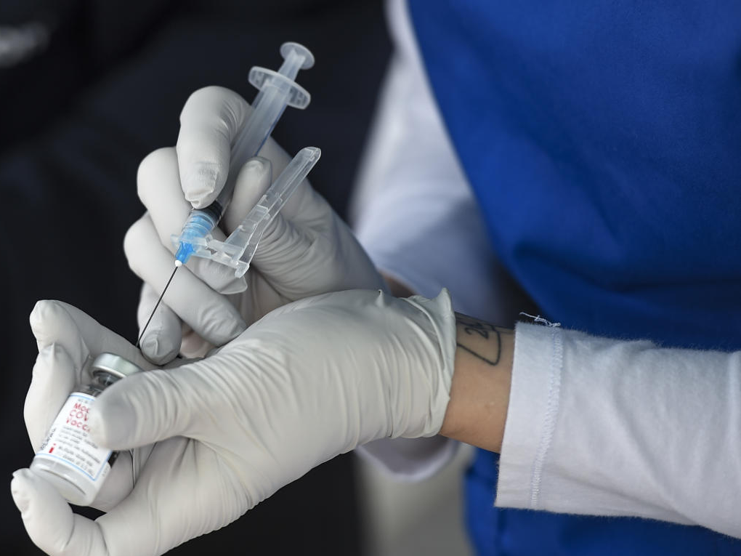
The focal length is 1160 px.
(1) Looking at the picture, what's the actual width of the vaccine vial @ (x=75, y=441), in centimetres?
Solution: 2.0 cm
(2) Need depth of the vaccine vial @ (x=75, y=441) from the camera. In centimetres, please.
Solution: 32.3 cm
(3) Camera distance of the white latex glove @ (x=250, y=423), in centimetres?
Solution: 34.0 cm
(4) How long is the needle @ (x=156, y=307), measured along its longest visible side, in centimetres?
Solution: 3.0 cm
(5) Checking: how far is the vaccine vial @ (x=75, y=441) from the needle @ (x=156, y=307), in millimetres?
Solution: 69 mm
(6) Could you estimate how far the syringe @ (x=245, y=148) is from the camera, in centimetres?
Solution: 38.3 cm
